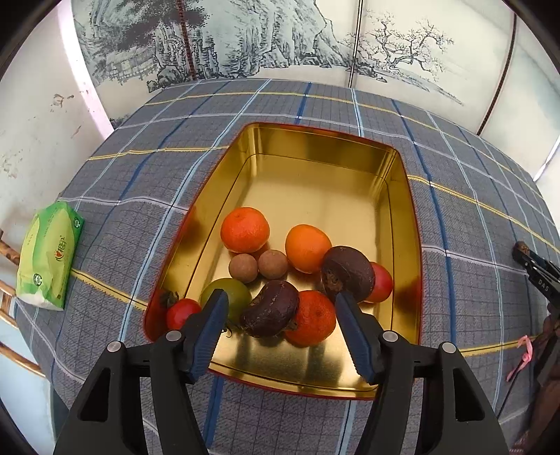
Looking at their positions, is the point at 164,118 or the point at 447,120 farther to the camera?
the point at 447,120

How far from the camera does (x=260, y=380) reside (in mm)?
111

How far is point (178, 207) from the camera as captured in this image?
0.704ft

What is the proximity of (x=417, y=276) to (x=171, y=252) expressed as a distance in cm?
17.4

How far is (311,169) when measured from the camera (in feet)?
0.80

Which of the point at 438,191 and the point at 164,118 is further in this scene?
the point at 164,118

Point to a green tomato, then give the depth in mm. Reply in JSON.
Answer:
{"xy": [238, 298], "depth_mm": 139}

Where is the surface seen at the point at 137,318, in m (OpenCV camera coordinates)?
(-0.130, 0.074, 0.152)

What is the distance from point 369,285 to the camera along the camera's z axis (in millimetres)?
125

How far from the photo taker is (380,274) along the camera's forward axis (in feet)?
0.48

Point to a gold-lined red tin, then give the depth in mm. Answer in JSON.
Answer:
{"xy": [315, 168], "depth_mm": 243}

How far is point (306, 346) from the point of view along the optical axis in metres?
0.15

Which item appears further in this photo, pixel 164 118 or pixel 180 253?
pixel 164 118

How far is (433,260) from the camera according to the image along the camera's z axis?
179 millimetres

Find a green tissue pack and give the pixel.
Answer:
[49,252]

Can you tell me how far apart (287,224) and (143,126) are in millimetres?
386

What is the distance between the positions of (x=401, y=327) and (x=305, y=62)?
0.66 meters

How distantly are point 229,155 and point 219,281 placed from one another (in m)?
0.12

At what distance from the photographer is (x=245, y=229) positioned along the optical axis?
16.3cm

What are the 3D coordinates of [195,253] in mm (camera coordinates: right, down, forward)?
(-73, 15, 172)
